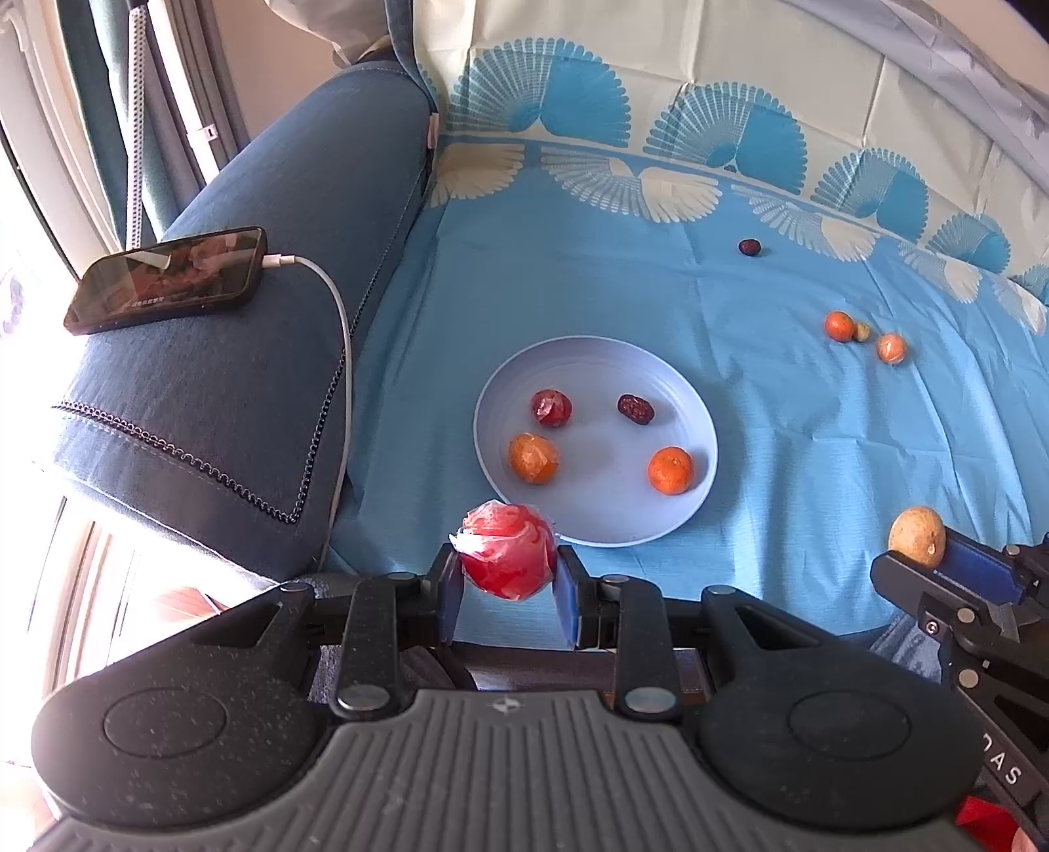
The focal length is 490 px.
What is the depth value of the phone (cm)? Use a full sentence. The z-distance from the camera to the phone is 26.1 centimetres.
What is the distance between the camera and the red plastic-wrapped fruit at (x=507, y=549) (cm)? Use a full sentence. The scene depth at the red plastic-wrapped fruit at (x=507, y=549) is 13.9 centimetres.
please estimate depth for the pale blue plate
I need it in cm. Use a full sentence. The pale blue plate appears at a camera distance of 39.0 centimetres.
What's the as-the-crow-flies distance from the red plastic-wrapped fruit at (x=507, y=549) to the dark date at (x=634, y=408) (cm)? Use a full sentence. The distance separating the red plastic-wrapped fruit at (x=507, y=549) and the dark date is roughly 28.6 centimetres.
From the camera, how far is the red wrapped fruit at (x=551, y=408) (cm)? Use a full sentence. The red wrapped fruit at (x=551, y=408) appears at a camera distance of 38.6 centimetres.
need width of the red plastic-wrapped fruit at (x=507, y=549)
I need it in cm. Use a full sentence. The red plastic-wrapped fruit at (x=507, y=549) is roughly 2.9 centimetres across.
